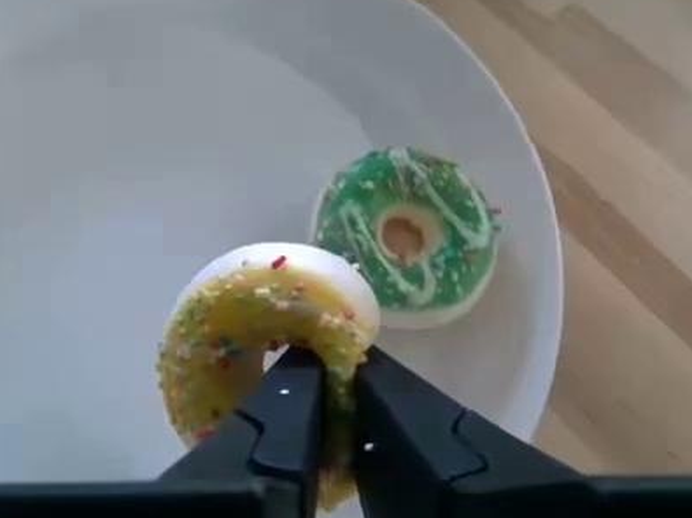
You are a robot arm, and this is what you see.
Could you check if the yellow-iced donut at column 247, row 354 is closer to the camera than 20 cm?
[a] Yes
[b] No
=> [a] Yes
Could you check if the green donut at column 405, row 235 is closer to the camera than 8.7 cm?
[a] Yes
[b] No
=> [b] No
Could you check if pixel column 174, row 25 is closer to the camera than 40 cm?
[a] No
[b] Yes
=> [b] Yes
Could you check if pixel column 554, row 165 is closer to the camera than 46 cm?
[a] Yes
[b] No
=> [a] Yes
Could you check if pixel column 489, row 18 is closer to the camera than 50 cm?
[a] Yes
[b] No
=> [a] Yes
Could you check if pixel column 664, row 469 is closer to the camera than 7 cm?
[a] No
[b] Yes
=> [a] No
